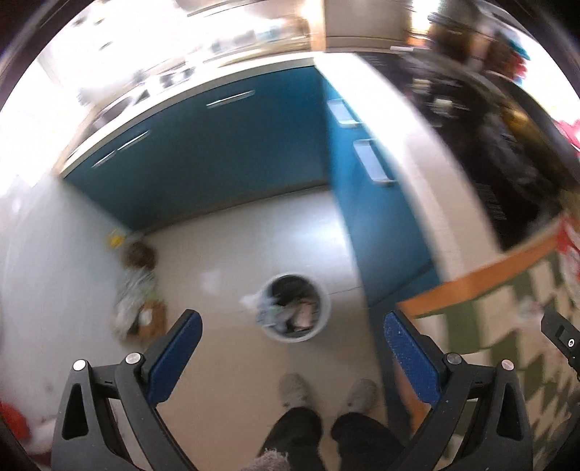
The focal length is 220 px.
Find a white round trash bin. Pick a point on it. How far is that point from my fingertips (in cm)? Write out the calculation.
Where the fingertips would meet: pixel (289, 303), depth ≈ 13.1 cm
White round trash bin: pixel (324, 312), depth ≈ 70.9 cm
Forward = object depth - fingertip depth = 70.9 - 13.1 = 57.8 cm
Right of the fingertips ≈ 11.6 cm
Down from the fingertips ≈ 18.7 cm
Distance = sqrt(forward^2 + right^2 + down^2) = sqrt(57.8^2 + 11.6^2 + 18.7^2) = 61.8 cm
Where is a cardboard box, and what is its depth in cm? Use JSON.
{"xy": [152, 321], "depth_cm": 91.4}
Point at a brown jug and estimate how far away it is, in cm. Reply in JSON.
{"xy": [138, 255], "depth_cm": 103.3}
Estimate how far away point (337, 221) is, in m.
1.13
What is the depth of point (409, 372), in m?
0.08
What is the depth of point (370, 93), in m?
0.38
